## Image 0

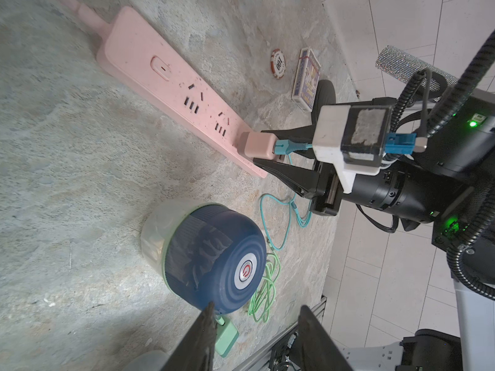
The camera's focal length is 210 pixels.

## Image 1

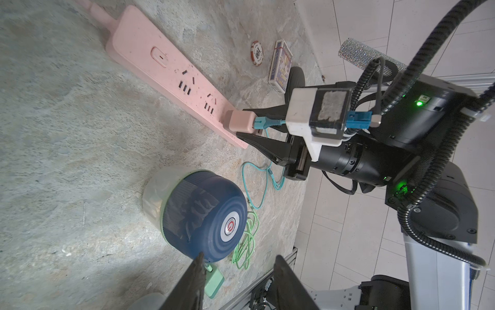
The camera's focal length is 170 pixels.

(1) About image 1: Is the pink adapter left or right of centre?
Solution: Left
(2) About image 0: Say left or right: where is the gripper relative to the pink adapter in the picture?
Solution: Right
